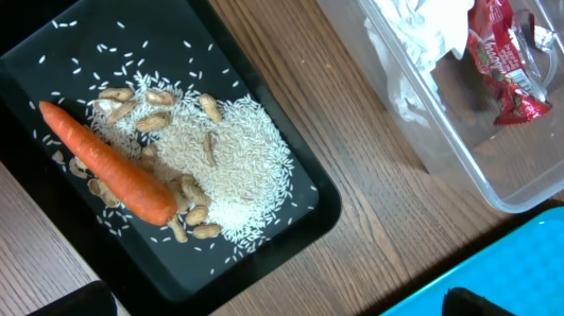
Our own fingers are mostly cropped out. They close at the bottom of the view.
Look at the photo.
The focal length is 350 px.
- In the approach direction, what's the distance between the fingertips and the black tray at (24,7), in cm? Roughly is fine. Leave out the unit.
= 21
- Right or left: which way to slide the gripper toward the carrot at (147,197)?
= left
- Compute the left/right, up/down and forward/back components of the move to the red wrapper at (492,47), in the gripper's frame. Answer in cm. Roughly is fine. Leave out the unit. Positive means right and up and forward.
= 16, 5, 20
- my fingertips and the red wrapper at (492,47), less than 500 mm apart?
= Yes
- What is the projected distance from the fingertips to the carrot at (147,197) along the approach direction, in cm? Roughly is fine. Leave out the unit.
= 16
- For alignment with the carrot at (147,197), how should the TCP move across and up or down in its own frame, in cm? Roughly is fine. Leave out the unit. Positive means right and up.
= -10, -6
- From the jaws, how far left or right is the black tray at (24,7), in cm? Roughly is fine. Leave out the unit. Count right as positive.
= -19
